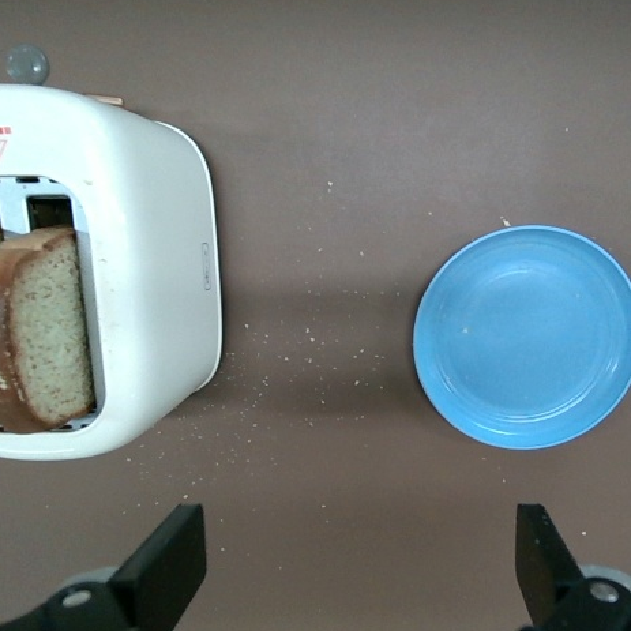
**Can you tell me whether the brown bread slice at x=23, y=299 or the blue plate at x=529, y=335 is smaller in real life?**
brown bread slice

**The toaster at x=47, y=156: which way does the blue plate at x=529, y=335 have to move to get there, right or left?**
left

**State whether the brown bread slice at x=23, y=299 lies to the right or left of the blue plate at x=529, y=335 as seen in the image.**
left

